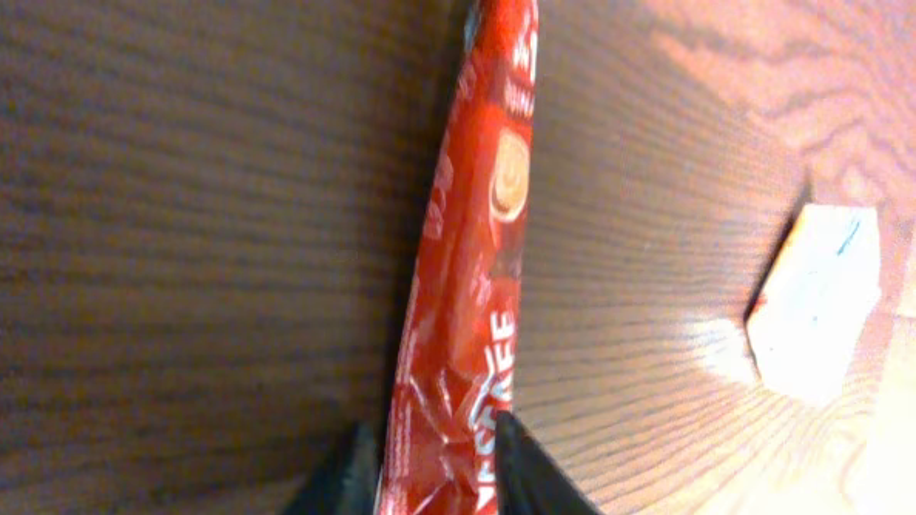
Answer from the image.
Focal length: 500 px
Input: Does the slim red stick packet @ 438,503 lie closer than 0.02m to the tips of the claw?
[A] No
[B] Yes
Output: B
